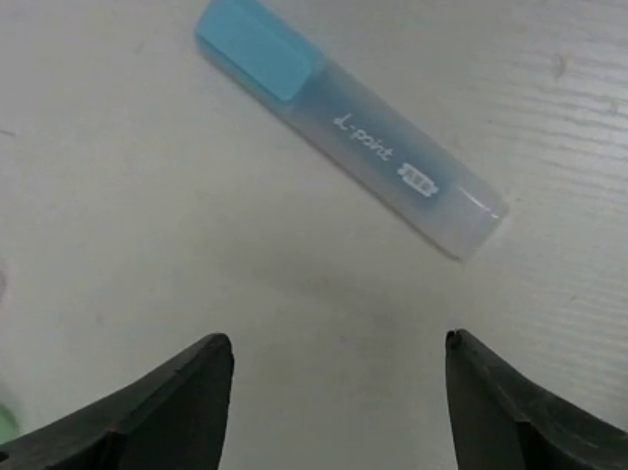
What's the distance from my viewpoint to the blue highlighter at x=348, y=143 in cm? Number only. 19.2
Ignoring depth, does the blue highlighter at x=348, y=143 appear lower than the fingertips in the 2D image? no
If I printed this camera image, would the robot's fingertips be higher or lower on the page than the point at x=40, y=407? higher
